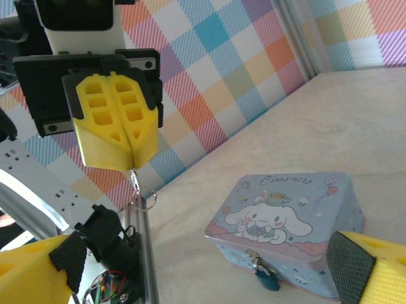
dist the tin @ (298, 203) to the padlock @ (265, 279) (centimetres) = 10.4
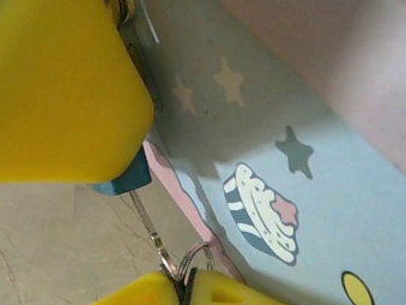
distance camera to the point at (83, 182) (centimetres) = 7.4
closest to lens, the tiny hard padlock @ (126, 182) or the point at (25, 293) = tiny hard padlock @ (126, 182)
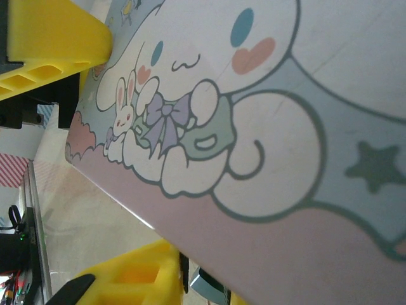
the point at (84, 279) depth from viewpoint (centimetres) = 6.2
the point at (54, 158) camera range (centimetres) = 44.5
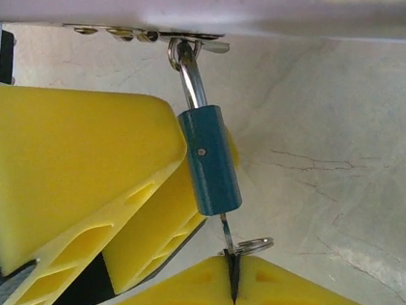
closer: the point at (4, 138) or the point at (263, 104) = point at (4, 138)
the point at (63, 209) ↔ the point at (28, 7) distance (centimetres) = 5.7
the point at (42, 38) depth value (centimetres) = 31.6
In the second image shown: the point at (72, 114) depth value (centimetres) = 6.3
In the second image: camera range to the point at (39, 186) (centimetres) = 16.0
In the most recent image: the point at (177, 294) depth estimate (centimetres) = 7.4
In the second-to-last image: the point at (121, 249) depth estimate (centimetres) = 20.2
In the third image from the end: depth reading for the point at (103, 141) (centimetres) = 7.2
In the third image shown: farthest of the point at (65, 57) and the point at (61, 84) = point at (61, 84)
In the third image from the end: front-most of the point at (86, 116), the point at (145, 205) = point at (86, 116)
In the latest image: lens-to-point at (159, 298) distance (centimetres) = 7.3
